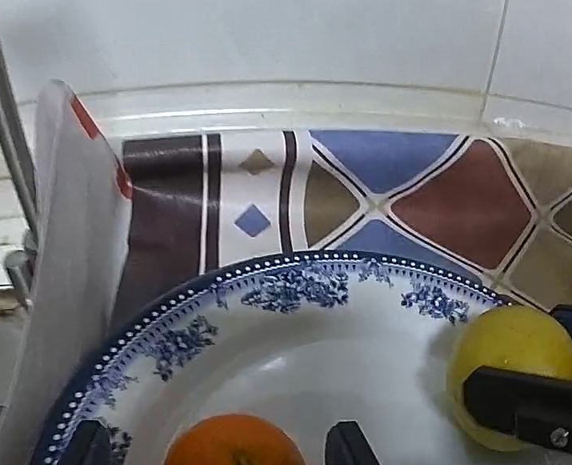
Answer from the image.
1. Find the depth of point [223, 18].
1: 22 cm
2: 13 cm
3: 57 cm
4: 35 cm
1
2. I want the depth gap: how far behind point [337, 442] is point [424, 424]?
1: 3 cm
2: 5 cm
2
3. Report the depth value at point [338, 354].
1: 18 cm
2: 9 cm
1
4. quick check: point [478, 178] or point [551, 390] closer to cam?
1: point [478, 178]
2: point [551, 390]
2
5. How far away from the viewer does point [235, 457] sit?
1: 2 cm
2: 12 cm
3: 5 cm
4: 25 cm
2
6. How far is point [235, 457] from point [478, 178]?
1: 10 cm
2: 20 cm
2
